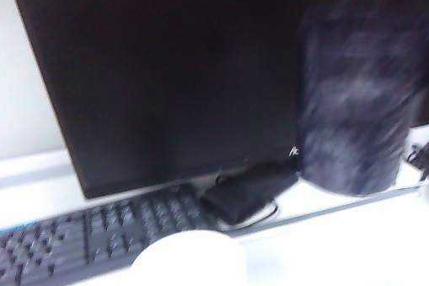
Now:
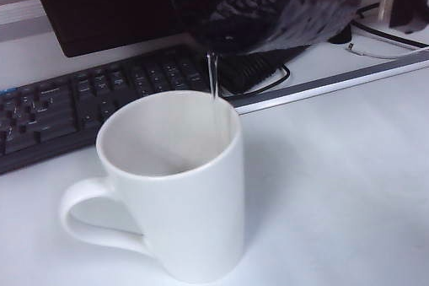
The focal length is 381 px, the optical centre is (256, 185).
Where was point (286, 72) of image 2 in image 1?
[275, 207]
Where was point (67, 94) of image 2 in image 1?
[81, 229]
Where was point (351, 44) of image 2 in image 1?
hidden
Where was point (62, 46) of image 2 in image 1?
[84, 192]
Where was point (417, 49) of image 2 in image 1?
[388, 188]
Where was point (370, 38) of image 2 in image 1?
hidden
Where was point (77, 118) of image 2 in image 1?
[88, 251]
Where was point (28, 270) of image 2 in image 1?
out of view
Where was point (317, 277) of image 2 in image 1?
out of view
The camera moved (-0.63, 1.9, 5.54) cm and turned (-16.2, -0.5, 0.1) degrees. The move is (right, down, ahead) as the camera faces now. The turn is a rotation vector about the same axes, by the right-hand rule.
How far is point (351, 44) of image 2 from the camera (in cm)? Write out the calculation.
In image 1: hidden, so can't triangulate
Depth by eye: about 52.6 cm
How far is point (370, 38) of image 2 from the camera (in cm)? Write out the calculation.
In image 1: hidden, so can't triangulate
Depth by eye: about 54.3 cm
